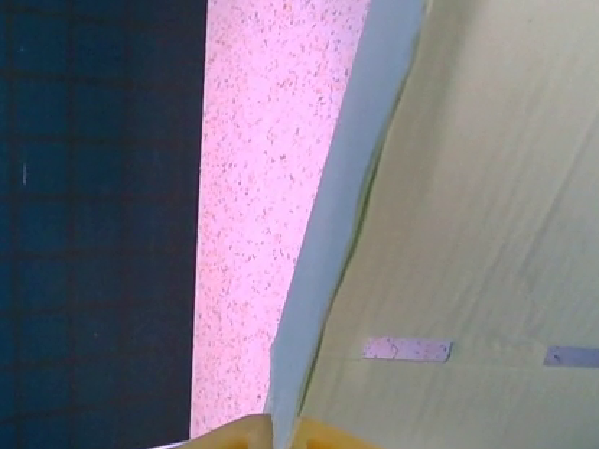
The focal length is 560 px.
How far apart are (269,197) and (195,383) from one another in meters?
0.182

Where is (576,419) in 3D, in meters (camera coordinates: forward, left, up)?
(0.143, -0.070, -0.049)

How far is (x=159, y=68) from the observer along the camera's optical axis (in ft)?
1.230

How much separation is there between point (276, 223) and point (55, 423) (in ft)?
0.727

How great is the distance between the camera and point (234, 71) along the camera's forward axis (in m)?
0.352

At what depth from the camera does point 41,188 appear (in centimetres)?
34.9

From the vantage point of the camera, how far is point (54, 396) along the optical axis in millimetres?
376

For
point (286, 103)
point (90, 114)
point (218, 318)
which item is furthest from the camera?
point (218, 318)

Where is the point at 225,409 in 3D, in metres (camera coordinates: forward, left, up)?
(0.377, 0.050, -0.126)

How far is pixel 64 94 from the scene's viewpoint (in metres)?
0.347

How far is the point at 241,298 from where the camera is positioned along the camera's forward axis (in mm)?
351

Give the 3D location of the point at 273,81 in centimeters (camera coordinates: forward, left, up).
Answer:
(31.1, 1.5, 7.8)

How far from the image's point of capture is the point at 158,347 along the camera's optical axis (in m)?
0.410

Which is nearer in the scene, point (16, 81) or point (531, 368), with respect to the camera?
point (531, 368)

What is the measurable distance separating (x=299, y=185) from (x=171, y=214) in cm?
13.9

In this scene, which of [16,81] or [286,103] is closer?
[286,103]

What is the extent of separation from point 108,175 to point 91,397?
0.159 metres

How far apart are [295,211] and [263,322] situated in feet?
0.244

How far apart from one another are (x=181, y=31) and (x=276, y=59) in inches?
4.16

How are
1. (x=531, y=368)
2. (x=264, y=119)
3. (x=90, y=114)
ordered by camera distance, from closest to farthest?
(x=531, y=368) → (x=264, y=119) → (x=90, y=114)

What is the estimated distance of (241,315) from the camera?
0.352 meters

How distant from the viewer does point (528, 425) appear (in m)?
0.137

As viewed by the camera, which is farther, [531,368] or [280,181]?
[280,181]
